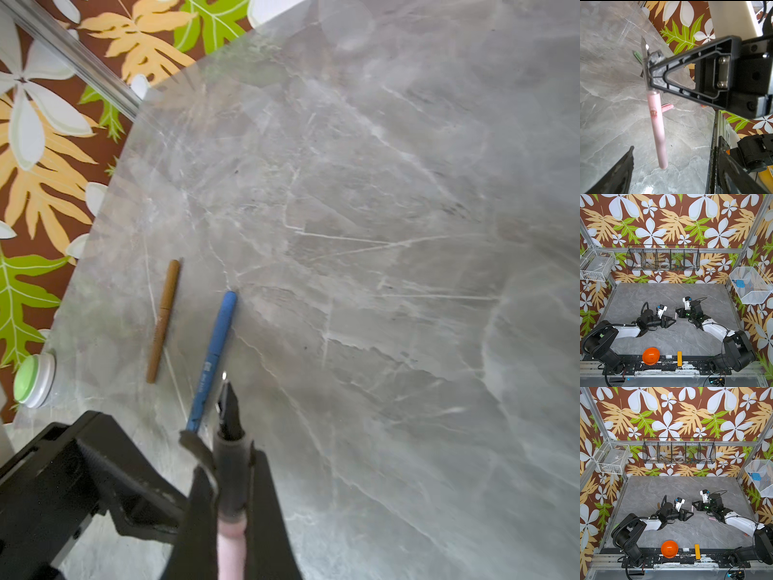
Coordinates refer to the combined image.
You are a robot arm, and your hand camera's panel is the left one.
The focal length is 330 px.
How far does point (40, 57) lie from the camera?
0.533m

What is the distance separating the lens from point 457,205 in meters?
0.243

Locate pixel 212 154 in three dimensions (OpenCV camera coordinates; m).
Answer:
(-0.106, -0.170, 0.424)

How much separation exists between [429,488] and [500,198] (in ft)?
0.546

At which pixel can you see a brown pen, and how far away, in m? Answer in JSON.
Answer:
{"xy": [163, 322], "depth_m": 0.356}

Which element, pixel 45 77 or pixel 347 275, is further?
pixel 45 77

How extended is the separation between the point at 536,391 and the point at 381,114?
0.221 metres

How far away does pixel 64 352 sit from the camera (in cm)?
48.3

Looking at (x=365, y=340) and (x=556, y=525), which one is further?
(x=365, y=340)

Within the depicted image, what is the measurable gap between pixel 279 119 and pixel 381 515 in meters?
0.352

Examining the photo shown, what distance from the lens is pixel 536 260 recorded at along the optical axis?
0.212 m

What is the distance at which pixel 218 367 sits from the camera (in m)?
0.303

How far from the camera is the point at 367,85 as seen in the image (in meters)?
0.320

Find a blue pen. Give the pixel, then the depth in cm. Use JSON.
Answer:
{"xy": [212, 361], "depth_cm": 29.8}

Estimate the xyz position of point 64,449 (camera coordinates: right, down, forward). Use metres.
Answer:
(-0.112, 0.075, 0.144)

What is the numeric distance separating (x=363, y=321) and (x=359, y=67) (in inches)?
9.28

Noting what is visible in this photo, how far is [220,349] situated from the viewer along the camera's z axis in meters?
0.302

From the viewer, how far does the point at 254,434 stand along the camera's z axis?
0.859 ft

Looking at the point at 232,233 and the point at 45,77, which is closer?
the point at 232,233
